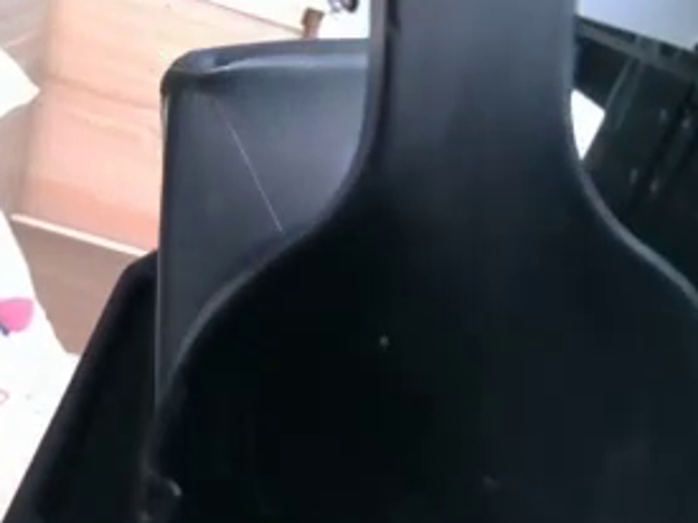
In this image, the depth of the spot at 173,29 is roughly 81 cm.
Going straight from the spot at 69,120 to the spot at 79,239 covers 12 cm.
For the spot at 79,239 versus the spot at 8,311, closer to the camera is the spot at 8,311.
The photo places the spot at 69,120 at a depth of 82 cm.
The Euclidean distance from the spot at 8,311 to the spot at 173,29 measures 47 cm.
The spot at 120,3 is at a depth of 80 cm.
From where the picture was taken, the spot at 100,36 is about 80 cm away.
